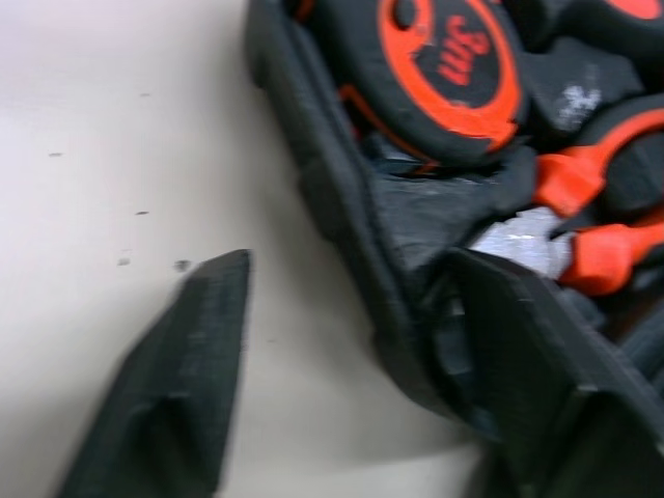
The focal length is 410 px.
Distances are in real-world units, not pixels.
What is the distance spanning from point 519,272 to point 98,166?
0.323ft

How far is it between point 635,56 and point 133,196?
162 millimetres

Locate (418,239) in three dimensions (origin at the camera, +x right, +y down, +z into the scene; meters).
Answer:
(0.021, -0.002, 0.098)

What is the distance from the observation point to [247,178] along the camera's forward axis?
0.104 metres

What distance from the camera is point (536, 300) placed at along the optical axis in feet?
0.231

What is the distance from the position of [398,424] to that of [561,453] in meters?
0.047

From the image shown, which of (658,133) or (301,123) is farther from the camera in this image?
(658,133)

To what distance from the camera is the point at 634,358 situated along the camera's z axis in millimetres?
111

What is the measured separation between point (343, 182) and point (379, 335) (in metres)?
0.040

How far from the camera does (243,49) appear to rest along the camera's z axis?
10.8 centimetres

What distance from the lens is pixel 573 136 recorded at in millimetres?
120

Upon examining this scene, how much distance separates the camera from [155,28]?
106mm

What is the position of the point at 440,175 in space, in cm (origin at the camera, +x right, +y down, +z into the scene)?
(2.9, -2.0, 11.0)

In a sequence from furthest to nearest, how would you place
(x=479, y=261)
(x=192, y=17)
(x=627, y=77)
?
(x=627, y=77), (x=192, y=17), (x=479, y=261)

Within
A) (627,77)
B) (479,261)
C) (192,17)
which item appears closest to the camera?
(479,261)

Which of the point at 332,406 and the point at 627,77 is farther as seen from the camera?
the point at 627,77

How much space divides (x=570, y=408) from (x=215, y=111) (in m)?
0.099

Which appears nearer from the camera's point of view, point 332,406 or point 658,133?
point 332,406

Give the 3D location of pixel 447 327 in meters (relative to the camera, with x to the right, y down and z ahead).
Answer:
(0.027, 0.019, 0.095)

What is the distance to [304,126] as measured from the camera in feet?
0.317

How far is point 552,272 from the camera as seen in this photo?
0.117 metres

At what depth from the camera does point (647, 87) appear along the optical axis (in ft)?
0.447
